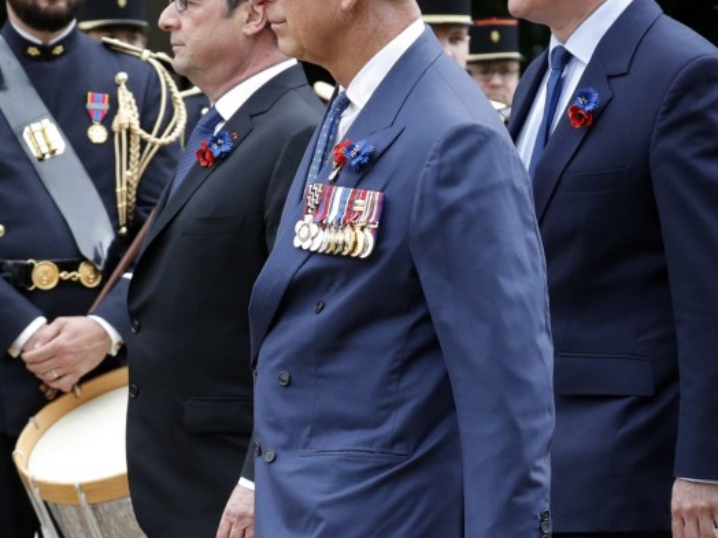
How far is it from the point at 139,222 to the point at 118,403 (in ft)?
4.42

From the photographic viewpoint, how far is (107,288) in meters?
12.1

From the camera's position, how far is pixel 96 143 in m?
12.9

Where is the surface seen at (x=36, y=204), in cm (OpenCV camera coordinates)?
(-97, -19, 1257)

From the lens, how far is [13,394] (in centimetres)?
1234

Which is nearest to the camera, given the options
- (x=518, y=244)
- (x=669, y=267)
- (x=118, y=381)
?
(x=518, y=244)

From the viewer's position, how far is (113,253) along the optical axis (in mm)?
12697

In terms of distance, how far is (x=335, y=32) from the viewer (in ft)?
25.1

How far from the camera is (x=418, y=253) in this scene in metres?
7.16

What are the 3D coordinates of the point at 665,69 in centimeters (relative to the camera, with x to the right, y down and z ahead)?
(65, -42, 887)

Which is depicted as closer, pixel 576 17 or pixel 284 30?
pixel 284 30

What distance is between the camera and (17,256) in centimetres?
1254

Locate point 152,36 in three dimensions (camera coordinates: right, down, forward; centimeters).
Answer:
(-140, -158, 2847)

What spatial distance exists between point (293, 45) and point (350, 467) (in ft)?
3.07

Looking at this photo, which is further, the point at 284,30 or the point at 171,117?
the point at 171,117

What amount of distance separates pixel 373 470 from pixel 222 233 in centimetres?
242

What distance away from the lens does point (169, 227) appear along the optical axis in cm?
979

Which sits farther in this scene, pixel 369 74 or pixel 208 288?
pixel 208 288

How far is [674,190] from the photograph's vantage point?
8.65 meters

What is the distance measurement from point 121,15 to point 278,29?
523 inches

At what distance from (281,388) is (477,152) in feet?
2.17

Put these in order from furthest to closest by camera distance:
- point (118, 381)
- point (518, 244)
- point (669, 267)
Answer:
point (118, 381), point (669, 267), point (518, 244)

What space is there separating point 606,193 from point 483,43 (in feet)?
43.4
